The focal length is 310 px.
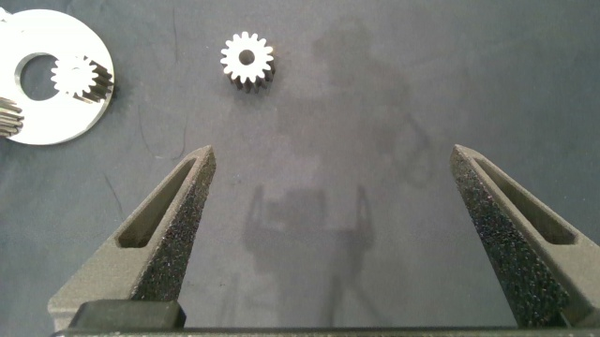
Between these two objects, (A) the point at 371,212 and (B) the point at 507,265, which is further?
(A) the point at 371,212

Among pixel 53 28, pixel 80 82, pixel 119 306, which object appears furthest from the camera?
pixel 53 28

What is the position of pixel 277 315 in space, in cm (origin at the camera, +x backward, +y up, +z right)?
(-30.6, -14.8, -2.6)

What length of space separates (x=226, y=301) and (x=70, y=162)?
0.701 ft

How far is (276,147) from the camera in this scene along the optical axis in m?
0.31

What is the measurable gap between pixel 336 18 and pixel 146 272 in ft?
1.05

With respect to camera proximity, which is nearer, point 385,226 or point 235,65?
point 235,65

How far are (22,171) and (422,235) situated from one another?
41.3 cm

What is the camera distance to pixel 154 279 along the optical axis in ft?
0.25

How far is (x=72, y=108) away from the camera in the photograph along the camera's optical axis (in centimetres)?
30.1

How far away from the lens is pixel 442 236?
31.4cm

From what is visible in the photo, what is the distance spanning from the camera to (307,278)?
30.9cm

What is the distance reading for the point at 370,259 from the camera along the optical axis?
0.31m

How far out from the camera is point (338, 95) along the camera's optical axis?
31.9 centimetres

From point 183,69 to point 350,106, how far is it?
178 millimetres

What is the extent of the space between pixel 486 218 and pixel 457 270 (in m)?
0.25

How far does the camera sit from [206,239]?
0.31 m

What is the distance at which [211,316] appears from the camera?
304 mm

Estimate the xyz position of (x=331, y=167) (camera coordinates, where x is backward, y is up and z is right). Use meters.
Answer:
(-0.315, 0.002, 0.028)

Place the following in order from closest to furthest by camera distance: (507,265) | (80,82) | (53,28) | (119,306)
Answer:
1. (119,306)
2. (507,265)
3. (80,82)
4. (53,28)

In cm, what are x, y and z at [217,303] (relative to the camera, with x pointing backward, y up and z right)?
(-30.5, -13.6, -8.7)

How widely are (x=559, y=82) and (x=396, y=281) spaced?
0.28 m

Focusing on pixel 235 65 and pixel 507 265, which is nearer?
pixel 507 265
